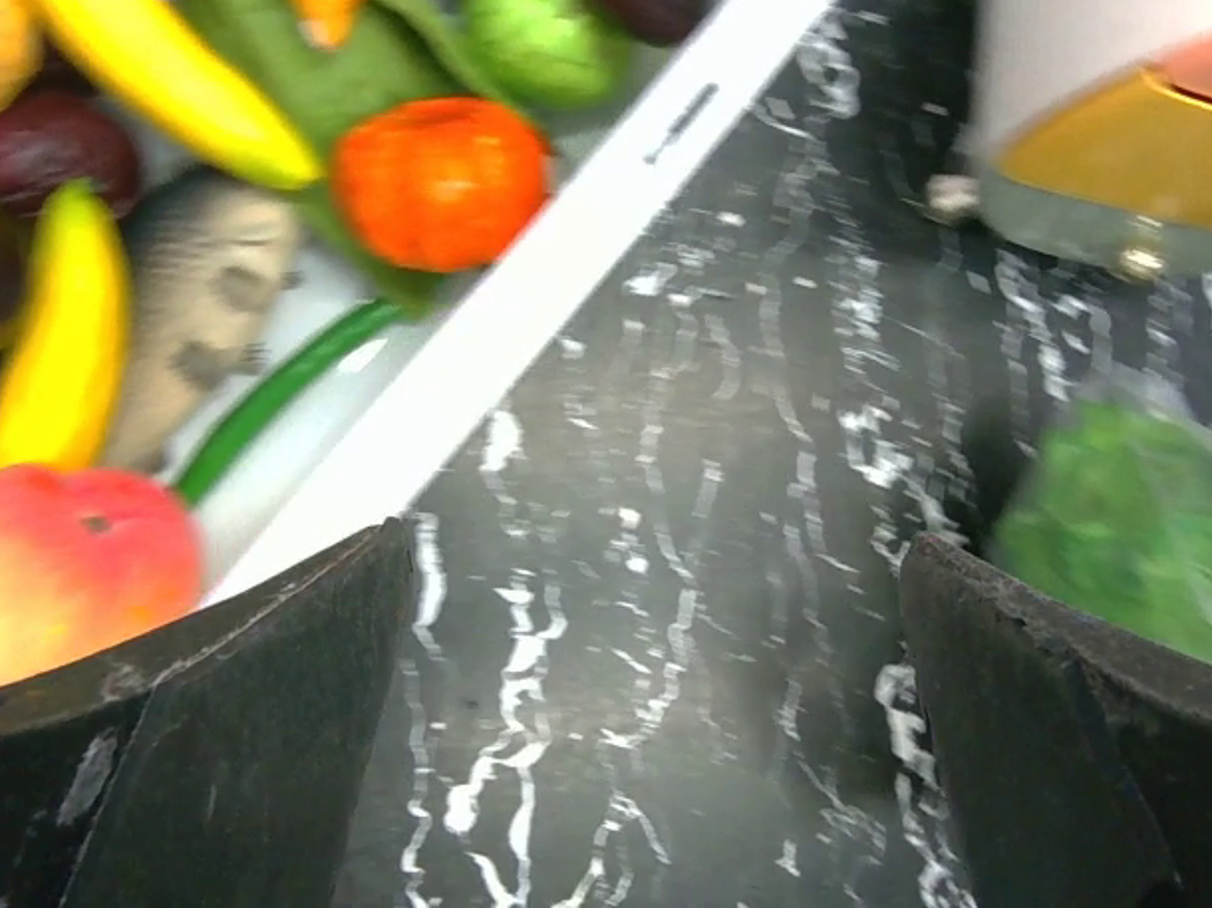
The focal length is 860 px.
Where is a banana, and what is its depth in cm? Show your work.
Pixel: (124, 34)
Edges: (123, 98), (191, 31)
Apparent size = √((191 − 123)² + (98 − 31)²) = 95 px
Physical size ≈ 3.2 cm
Depth = focal length × physical size ÷ apparent size = 860 × 3.2 ÷ 95 = 29.0 cm
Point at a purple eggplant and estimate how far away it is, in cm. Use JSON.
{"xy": [674, 4], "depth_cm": 30.7}
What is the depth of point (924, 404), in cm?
44.6
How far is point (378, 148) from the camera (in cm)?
29.4
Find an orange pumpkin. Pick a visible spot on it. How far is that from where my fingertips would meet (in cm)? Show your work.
Where the fingertips would meet: at (650, 548), depth ≈ 14.9 cm
Orange pumpkin: at (440, 163), depth ≈ 29.3 cm
Ahead = object depth − fingertip depth = 29.3 − 14.9 = 14.4 cm
Right of the fingertips ≈ -7.4 cm
Down from the fingertips ≈ -11.3 cm
Total distance = √(ahead² + right² + down²) = √(14.4² + (-7.4)² + (-11.3)²) = 19.7 cm
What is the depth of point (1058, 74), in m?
0.313
